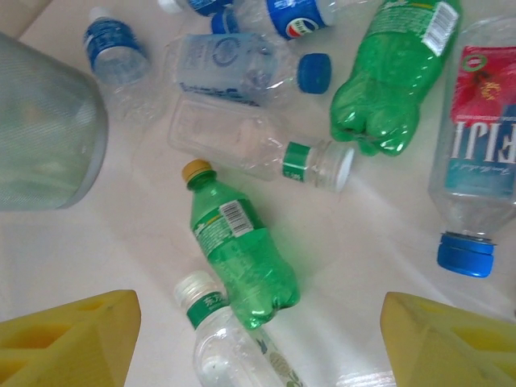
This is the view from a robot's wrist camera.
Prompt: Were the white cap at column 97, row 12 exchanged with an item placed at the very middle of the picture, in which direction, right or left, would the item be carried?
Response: left

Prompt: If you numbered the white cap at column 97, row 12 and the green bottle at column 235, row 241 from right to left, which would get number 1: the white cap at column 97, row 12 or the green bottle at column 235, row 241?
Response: the green bottle

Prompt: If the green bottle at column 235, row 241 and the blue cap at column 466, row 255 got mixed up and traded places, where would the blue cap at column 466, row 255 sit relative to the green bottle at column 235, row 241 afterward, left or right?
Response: left

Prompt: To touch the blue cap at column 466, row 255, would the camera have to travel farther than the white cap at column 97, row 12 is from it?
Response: no

